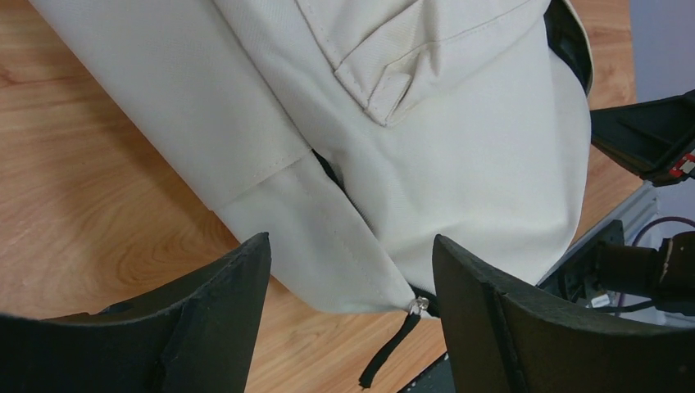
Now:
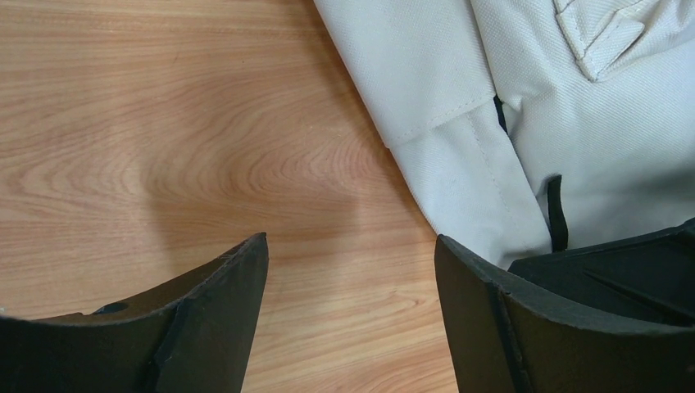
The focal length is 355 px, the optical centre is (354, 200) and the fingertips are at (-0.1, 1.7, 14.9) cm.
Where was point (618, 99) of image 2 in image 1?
[413, 141]
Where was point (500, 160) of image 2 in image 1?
[337, 212]
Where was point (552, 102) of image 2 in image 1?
[358, 149]
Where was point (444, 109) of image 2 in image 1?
[262, 165]
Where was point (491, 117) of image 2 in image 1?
[316, 170]
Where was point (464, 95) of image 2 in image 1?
[278, 151]
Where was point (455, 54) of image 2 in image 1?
[256, 115]
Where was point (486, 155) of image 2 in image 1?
[321, 208]
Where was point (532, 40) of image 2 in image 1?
[320, 95]
